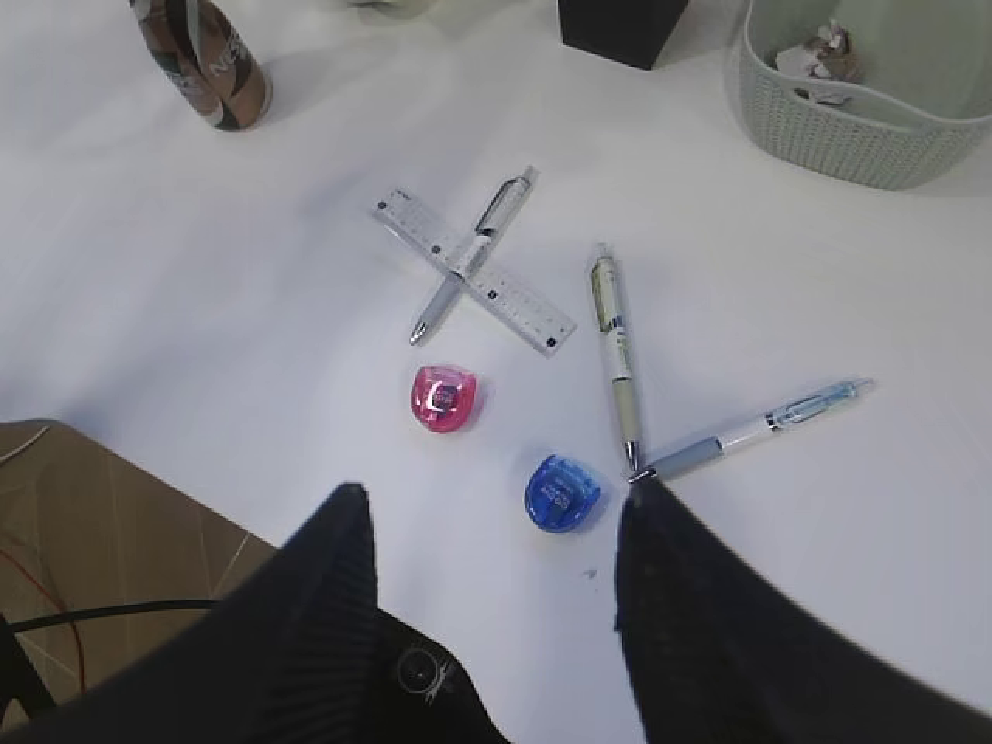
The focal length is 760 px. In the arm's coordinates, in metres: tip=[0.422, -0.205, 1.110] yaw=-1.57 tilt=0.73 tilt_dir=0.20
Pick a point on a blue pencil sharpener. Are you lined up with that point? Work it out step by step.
Blue pencil sharpener: pixel (563, 492)
Spot straight below the gripper: (582, 545)
Error right in the picture ~ -0.009 m
Error up in the picture ~ 0.028 m
Picture right, in the arm's axes = (cos(yaw), sin(yaw)) = (cos(-1.57), sin(-1.57)) = (0.001, -1.000)
Picture up, in the arm's axes = (-sin(yaw), cos(yaw)) = (1.000, 0.001)
Move = error right * picture right + error up * picture up = -0.009 * (0.001, -1.000) + 0.028 * (1.000, 0.001) = (0.028, 0.009) m
Target = tip + move = (0.422, -0.205) + (0.028, 0.009) = (0.450, -0.196) m
Distance to move = sqrt(0.028**2 + 0.009**2) = 0.029 m
Lined up (within 0.02 m)? 0.029 >= 0.02, so no
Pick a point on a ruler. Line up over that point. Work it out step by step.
Ruler: pixel (493, 287)
Spot straight below the gripper: (582, 545)
Error right in the picture ~ -0.052 m
Error up in the picture ~ 0.164 m
Picture right, in the arm's axes = (cos(yaw), sin(yaw)) = (cos(-1.57), sin(-1.57)) = (0.001, -1.000)
Picture up, in the arm's axes = (-sin(yaw), cos(yaw)) = (1.000, 0.001)
Move = error right * picture right + error up * picture up = -0.052 * (0.001, -1.000) + 0.164 * (1.000, 0.001) = (0.164, 0.052) m
Target = tip + move = (0.422, -0.205) + (0.164, 0.052) = (0.586, -0.153) m
Distance to move = sqrt(0.164**2 + 0.052**2) = 0.172 m
Lined up before the move (within 0.02 m)? 0.172 >= 0.02, so no
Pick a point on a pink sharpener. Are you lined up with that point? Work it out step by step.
Pink sharpener: pixel (442, 396)
Spot straight below the gripper: (582, 545)
Error right in the picture ~ -0.081 m
Error up in the picture ~ 0.088 m
Picture right, in the arm's axes = (cos(yaw), sin(yaw)) = (cos(-1.57), sin(-1.57)) = (0.001, -1.000)
Picture up, in the arm's axes = (-sin(yaw), cos(yaw)) = (1.000, 0.001)
Move = error right * picture right + error up * picture up = -0.081 * (0.001, -1.000) + 0.088 * (1.000, 0.001) = (0.088, 0.081) m
Target = tip + move = (0.422, -0.205) + (0.088, 0.081) = (0.510, -0.124) m
Distance to move = sqrt(0.088**2 + 0.081**2) = 0.120 m
Lined up (within 0.02 m)? 0.120 >= 0.02, so no
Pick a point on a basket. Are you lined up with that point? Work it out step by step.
Basket: pixel (896, 123)
Spot straight below the gripper: (582, 545)
Error right in the picture ~ 0.178 m
Error up in the picture ~ 0.215 m
Picture right, in the arm's axes = (cos(yaw), sin(yaw)) = (cos(-1.57), sin(-1.57)) = (0.001, -1.000)
Picture up, in the arm's axes = (-sin(yaw), cos(yaw)) = (1.000, 0.001)
Move = error right * picture right + error up * picture up = 0.178 * (0.001, -1.000) + 0.215 * (1.000, 0.001) = (0.215, -0.178) m
Target = tip + move = (0.422, -0.205) + (0.215, -0.178) = (0.637, -0.383) m
Distance to move = sqrt(0.215**2 + (-0.178)**2) = 0.279 m
Lined up (within 0.02 m)? 0.279 >= 0.02, so no
